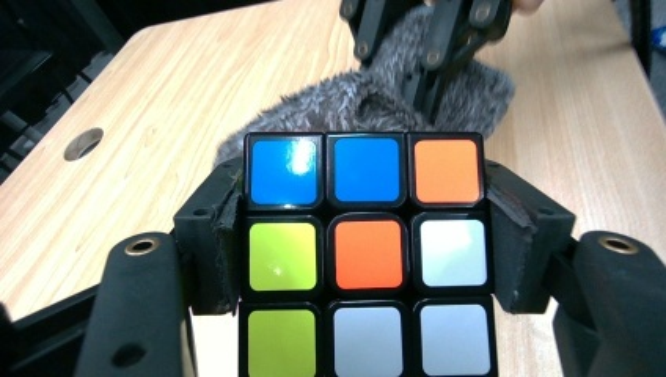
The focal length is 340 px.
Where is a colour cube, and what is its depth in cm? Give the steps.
Location: (365, 255)
Opposite edges: (243, 255), (489, 253)
Span in the image = √((489 - 243)² + (255 - 253)²) = 246 px
Physical span ≈ 5.8 cm
Depth = focal length × physical span / span in the image = 340 × 5.8 / 246 = 8.0 cm
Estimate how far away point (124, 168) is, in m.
0.334
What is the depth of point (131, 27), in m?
1.104
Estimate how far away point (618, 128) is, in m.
0.213
